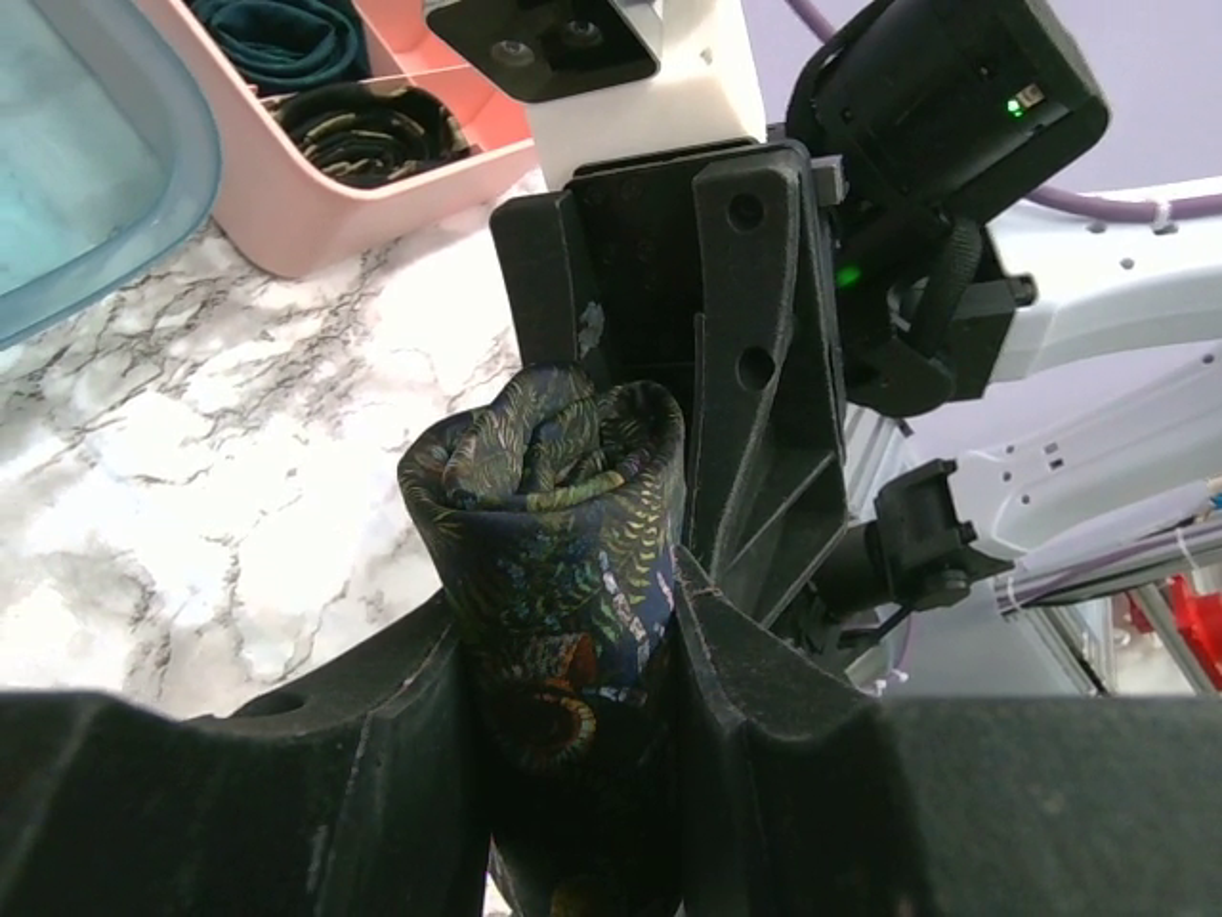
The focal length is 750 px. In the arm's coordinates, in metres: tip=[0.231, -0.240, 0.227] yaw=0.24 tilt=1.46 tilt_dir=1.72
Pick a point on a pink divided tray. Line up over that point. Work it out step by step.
Pink divided tray: pixel (294, 220)
Where the gripper would land: (247, 738)
Offset right in the picture ≈ -0.050 m, after correcting for the viewing angle (in raw pixels, the point is right of the landing spot)
Offset up in the picture ≈ 0.205 m
Picture right, in the arm's axes = (cos(yaw), sin(yaw)) = (cos(0.24), sin(0.24)) = (0.971, 0.238)
Picture up, in the arm's axes = (-sin(yaw), cos(yaw)) = (-0.238, 0.971)
Move = offset right × picture right + offset up × picture up = -0.050 × (0.971, 0.238) + 0.205 × (-0.238, 0.971) = (-0.097, 0.187) m
Target = tip + move = (0.231, -0.240) + (-0.097, 0.187) = (0.134, -0.053) m
Length of the move = √((-0.097)² + 0.187²) = 0.211 m
Lined up to begin with (within 0.02 m)? 0.211 ≥ 0.02, so no
